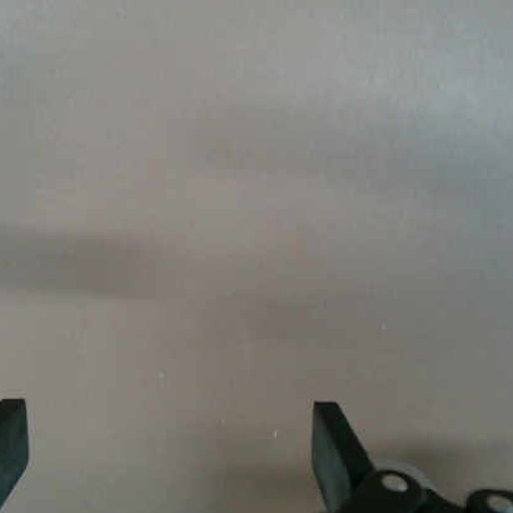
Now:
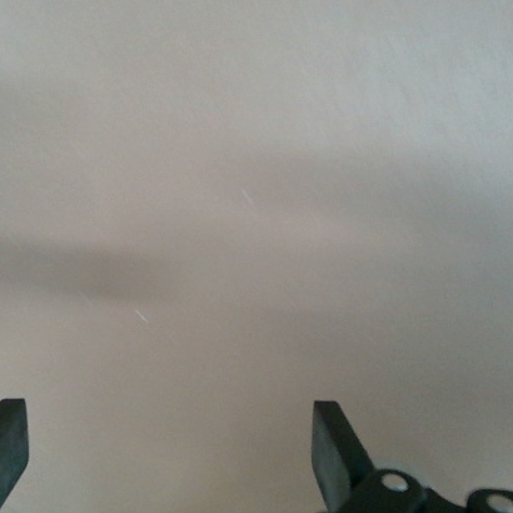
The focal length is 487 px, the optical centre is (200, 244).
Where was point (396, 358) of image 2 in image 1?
[512, 464]
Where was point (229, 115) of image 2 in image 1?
[375, 262]
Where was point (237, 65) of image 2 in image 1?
[385, 218]
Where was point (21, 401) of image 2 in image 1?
on the gripper
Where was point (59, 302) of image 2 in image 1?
[203, 428]
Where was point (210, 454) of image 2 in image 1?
out of view
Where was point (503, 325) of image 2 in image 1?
out of view
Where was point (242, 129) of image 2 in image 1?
[385, 273]
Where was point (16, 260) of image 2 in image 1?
[166, 395]
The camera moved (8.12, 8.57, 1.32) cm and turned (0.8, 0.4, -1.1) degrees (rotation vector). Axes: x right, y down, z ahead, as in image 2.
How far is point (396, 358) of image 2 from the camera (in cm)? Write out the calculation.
Match in image 1: (512, 464)
Lens distortion: small
Without the rotation = (512, 464) rotated by (-0.8, -0.4, 1.1) degrees = (505, 477)
Parallax in y = 477 - 358 = 119 px
Pixels from centre = 477 - 244 = 233 px
Depth = (focal length * move down - pixels from centre * move ahead) / parallax = (487 * 8.57 - 233 * 1.32) / 119 = (4173.59 - 307.56) / 119 = 3866.03 / 119 = 32.5 cm
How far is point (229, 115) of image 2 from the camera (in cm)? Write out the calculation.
Match in image 1: (375, 262)
Lens distortion: small
Without the rotation = (375, 262) rotated by (-0.8, -0.4, 1.1) degrees = (371, 272)
Parallax in y = 272 - 115 = 157 px
Pixels from centre = 272 - 244 = 28 px
Depth = (focal length * move down - pixels from centre * move ahead) / parallax = (487 * 8.57 - 28 * 1.32) / 157 = (4173.59 - 36.96) / 157 = 4136.63 / 157 = 26.3 cm
